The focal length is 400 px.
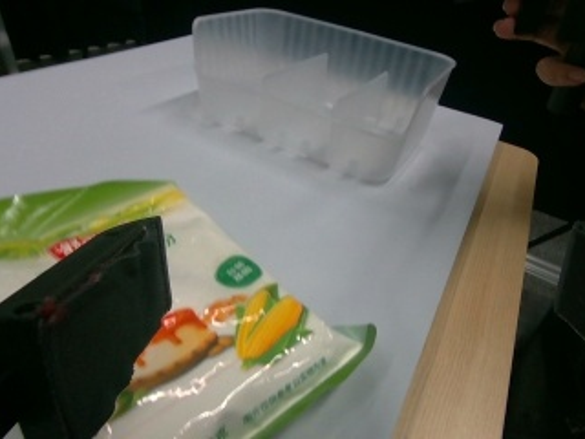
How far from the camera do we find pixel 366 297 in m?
0.251

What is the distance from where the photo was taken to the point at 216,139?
393 millimetres

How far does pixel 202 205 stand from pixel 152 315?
23.6 centimetres

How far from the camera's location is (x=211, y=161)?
14.20 inches

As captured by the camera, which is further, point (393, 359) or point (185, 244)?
point (185, 244)

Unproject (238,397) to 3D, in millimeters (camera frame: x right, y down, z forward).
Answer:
(-21, 70, 158)

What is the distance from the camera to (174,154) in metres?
0.366

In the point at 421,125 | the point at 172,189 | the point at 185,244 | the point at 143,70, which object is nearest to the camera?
the point at 185,244

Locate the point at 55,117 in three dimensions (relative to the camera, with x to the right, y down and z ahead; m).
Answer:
(-0.225, -0.097, 0.396)

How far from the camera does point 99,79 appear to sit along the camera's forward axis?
0.480 meters

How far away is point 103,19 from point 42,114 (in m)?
2.290

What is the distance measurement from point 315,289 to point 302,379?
8.2cm

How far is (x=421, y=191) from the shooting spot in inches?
14.00

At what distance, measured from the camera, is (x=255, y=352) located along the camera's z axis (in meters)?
0.173

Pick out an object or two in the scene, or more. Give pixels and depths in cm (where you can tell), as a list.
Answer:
- bag (212, 321): 18.6 cm
- white sheet (377, 227): 30.8 cm
- clear tray (322, 86)

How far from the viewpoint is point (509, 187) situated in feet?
1.324

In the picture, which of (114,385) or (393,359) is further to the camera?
(393,359)

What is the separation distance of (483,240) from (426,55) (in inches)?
7.75
